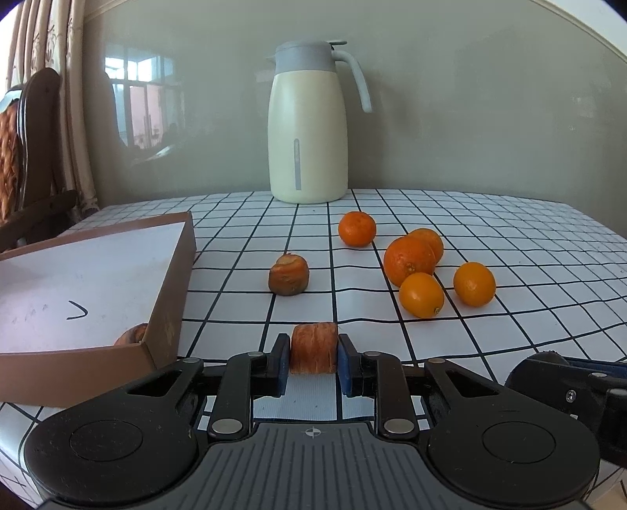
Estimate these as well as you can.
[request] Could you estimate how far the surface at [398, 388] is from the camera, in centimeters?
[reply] Around 7.6 cm.
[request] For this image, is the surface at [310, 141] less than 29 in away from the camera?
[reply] Yes.
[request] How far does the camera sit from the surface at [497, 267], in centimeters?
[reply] Around 26.1 cm.
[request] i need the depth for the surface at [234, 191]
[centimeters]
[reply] Around 58.3 cm.
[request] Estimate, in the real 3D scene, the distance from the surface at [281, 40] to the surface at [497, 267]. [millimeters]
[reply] Around 542 mm.
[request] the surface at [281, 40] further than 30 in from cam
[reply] No.
